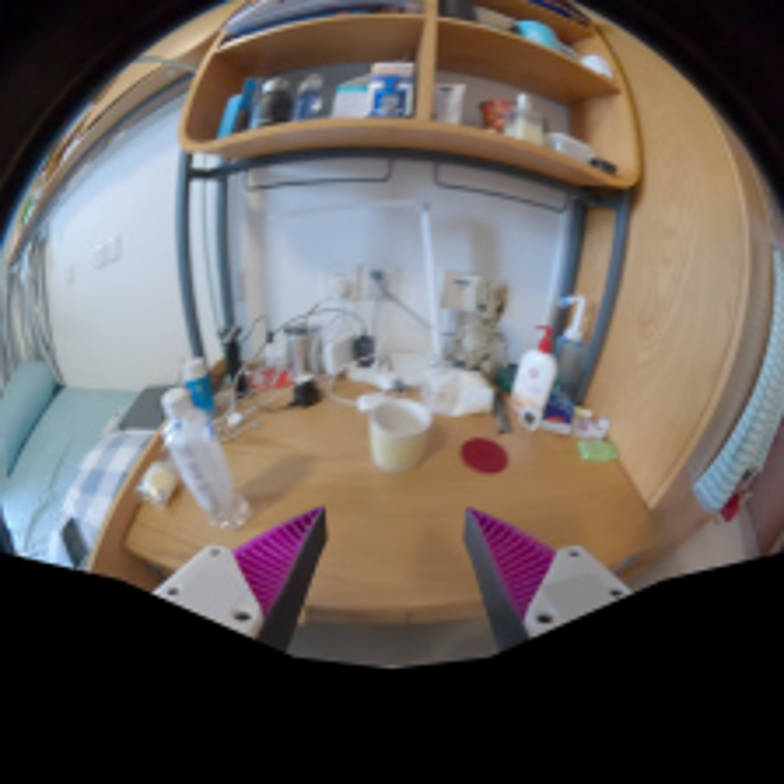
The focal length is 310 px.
Input: Give me the longest visible dimension of the white cup at <397, 446>. [inches]
Output: Somewhere around 4.4 inches.
Input: For my lab report, what is the width of the white cup at <397, 446> in inches?
Output: Somewhere near 2.9 inches.
